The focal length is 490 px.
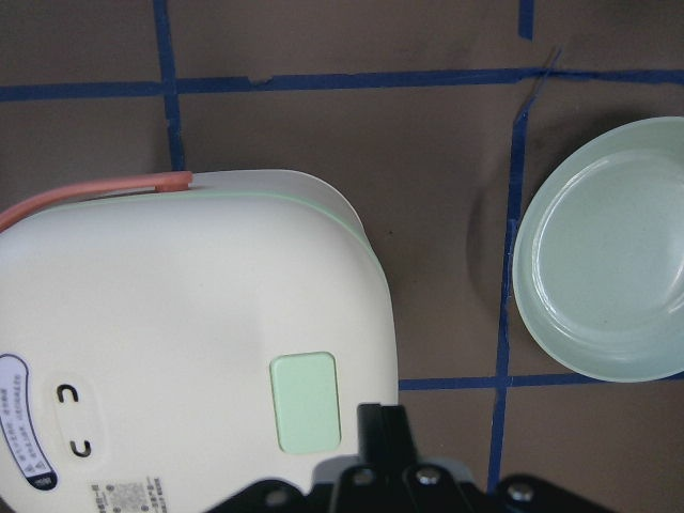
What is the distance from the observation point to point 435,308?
390 mm

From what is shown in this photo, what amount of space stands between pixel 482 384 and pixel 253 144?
0.26 m

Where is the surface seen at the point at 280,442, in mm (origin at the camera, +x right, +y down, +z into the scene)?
(-28, 78, 204)

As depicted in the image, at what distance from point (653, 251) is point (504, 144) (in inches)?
5.61

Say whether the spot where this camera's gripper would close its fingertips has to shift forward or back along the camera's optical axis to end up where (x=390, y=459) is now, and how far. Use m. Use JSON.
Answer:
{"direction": "back", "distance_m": 0.035}

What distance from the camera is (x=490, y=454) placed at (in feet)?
1.40

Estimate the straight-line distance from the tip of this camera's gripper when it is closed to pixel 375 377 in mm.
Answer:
48

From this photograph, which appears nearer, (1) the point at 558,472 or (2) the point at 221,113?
(2) the point at 221,113

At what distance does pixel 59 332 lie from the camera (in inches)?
7.51

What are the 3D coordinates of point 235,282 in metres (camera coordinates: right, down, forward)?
(-0.043, 0.011, 0.189)

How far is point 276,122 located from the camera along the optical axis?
34.8 centimetres

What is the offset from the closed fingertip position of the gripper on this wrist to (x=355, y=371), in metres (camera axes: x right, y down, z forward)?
(-0.008, -0.012, 0.042)

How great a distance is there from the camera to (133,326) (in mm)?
191

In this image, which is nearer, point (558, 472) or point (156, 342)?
point (156, 342)

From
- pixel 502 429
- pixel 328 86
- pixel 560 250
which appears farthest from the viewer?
pixel 502 429

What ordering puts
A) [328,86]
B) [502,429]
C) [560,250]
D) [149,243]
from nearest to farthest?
[149,243] < [328,86] < [560,250] < [502,429]

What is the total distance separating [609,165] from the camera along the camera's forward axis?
345 millimetres

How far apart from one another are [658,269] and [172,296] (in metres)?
0.36

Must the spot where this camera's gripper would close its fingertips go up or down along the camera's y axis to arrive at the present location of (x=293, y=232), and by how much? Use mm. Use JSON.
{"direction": "up", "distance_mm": 68}

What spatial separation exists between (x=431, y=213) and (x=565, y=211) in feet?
0.32

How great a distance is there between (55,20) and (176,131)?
0.341 ft

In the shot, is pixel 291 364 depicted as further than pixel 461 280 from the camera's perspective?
No

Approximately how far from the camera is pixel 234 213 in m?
0.20

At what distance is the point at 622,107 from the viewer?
13.81 inches

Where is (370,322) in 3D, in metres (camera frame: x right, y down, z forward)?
(0.009, 0.028, 0.203)

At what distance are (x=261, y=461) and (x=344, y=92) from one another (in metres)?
0.24

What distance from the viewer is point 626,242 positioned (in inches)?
14.60
